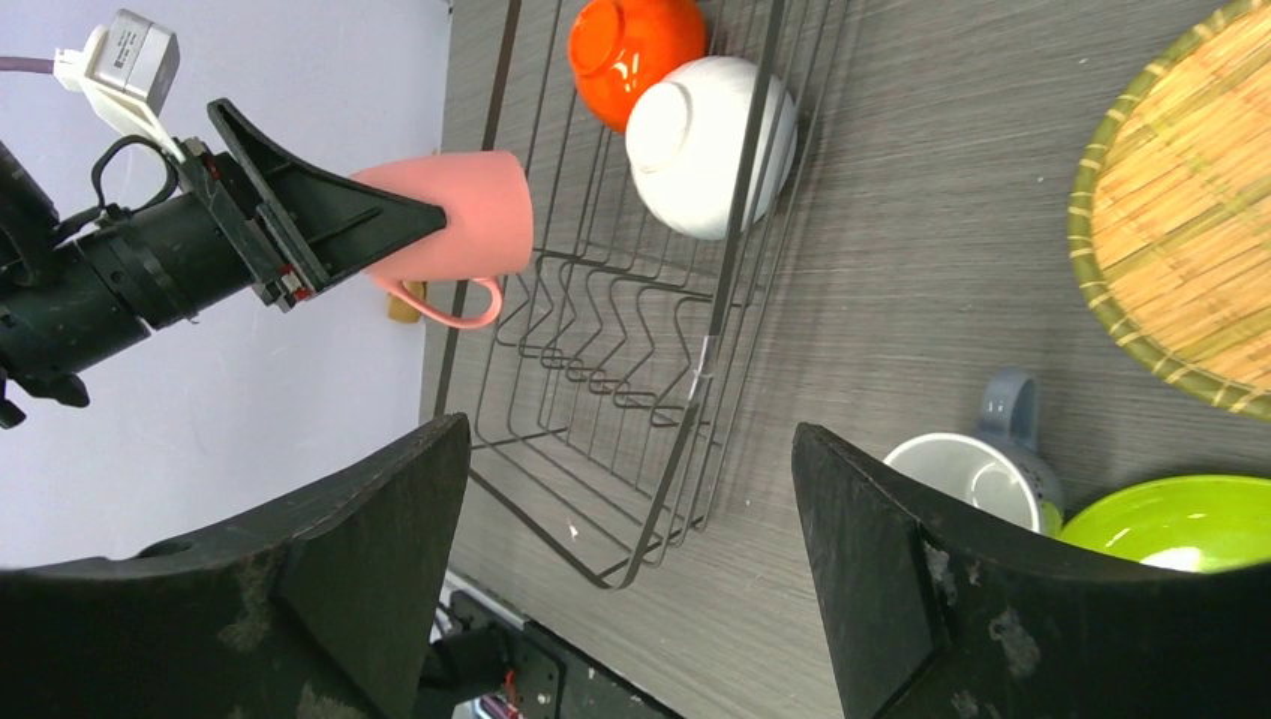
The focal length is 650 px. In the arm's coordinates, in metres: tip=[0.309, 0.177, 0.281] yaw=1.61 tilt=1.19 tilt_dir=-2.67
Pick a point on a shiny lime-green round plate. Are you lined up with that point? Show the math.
Shiny lime-green round plate: at (1180, 523)
Spot straight below the gripper: (939, 438)
Error right in the image ≈ 0.069 m
Error up in the image ≈ -0.036 m
Image right, in the arm's axes = (cos(yaw), sin(yaw)) = (cos(1.61), sin(1.61)) = (-0.039, 0.999)
Image up, in the arm's axes = (-sin(yaw), cos(yaw)) = (-0.999, -0.039)
Move = error right × image right + error up × image up = 0.069 × (-0.039, 0.999) + (-0.036) × (-0.999, -0.039) = (0.033, 0.070) m
Target = tip + move = (0.309, 0.177) + (0.033, 0.070) = (0.342, 0.247) m
Distance to move = √(0.033² + 0.070²) = 0.077 m
Lined up (within 0.02 m)? 0.077 ≥ 0.02, so no
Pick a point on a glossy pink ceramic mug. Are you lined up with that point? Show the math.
Glossy pink ceramic mug: at (469, 183)
Spot straight below the gripper: (939, 438)
Error right in the image ≈ -0.229 m
Error up in the image ≈ 0.153 m
Image right, in the arm's axes = (cos(yaw), sin(yaw)) = (cos(1.61), sin(1.61)) = (-0.039, 0.999)
Image up, in the arm's axes = (-sin(yaw), cos(yaw)) = (-0.999, -0.039)
Move = error right × image right + error up × image up = -0.229 × (-0.039, 0.999) + 0.153 × (-0.999, -0.039) = (-0.144, -0.235) m
Target = tip + move = (0.309, 0.177) + (-0.144, -0.235) = (0.165, -0.058) m
Distance to move = √((-0.144)² + (-0.235)²) = 0.276 m
Lined up (within 0.02 m)? 0.276 ≥ 0.02, so no
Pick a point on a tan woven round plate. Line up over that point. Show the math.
Tan woven round plate: at (1171, 187)
Spot straight below the gripper: (939, 438)
Error right in the image ≈ 0.078 m
Error up in the image ≈ 0.108 m
Image right, in the arm's axes = (cos(yaw), sin(yaw)) = (cos(1.61), sin(1.61)) = (-0.039, 0.999)
Image up, in the arm's axes = (-sin(yaw), cos(yaw)) = (-0.999, -0.039)
Move = error right × image right + error up × image up = 0.078 × (-0.039, 0.999) + 0.108 × (-0.999, -0.039) = (-0.111, 0.074) m
Target = tip + move = (0.309, 0.177) + (-0.111, 0.074) = (0.198, 0.251) m
Distance to move = √((-0.111)² + 0.074²) = 0.133 m
Already lined up (within 0.02 m)? 0.133 ≥ 0.02, so no
